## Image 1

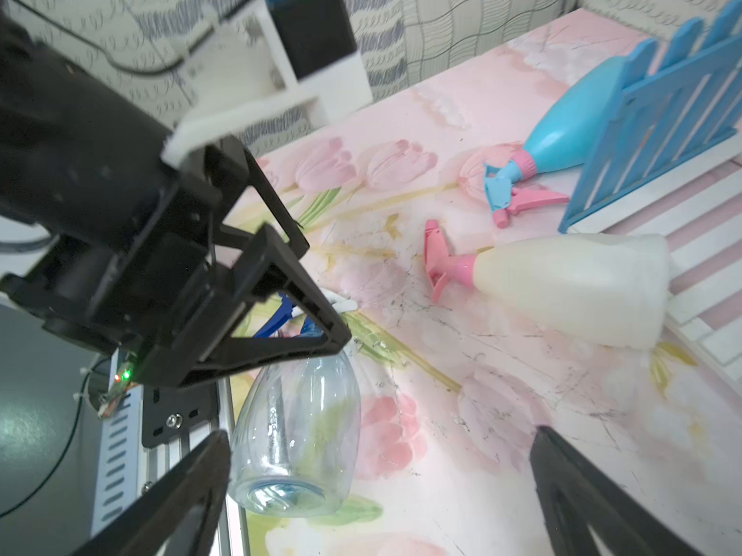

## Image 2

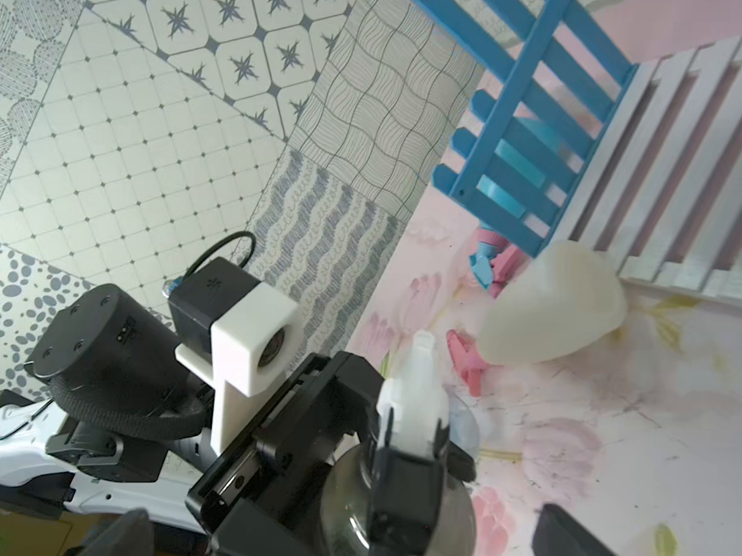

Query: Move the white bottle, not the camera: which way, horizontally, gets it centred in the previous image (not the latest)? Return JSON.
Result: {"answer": "left"}
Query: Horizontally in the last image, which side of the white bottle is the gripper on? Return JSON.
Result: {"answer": "left"}
